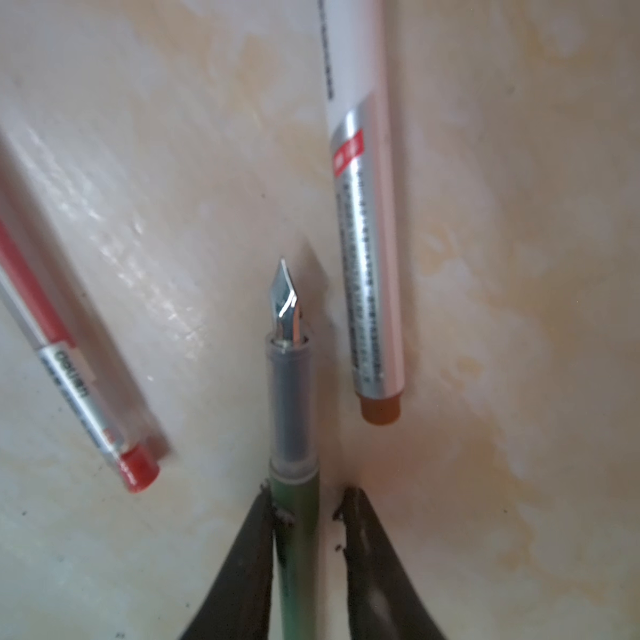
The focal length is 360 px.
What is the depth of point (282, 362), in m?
0.07
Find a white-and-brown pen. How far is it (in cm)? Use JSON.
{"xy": [362, 221], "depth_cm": 6.4}
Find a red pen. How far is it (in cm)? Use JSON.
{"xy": [12, 250], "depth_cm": 6.9}
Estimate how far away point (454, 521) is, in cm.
9.9
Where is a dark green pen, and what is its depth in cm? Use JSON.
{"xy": [292, 388], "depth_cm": 7.6}
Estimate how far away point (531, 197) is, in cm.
7.1
